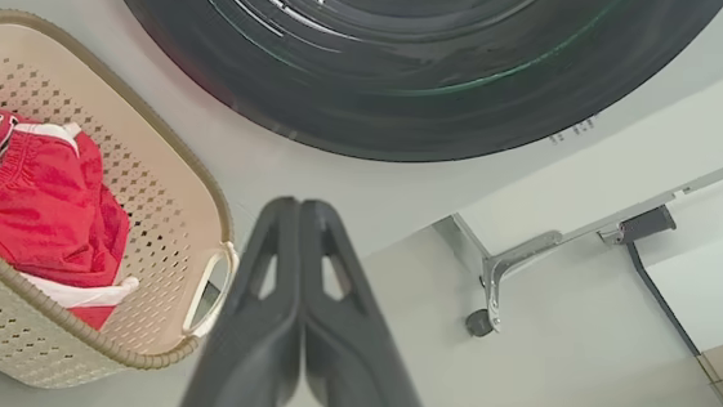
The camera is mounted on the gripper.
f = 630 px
Give me the depth of point (318, 178). (Unit: cm)
Answer: That's 58.3 centimetres.
Give me the depth of point (585, 12). (Unit: cm)
Answer: That's 44.9 centimetres.
Give me the depth of point (98, 180). (Unit: cm)
Answer: That's 50.7 centimetres.
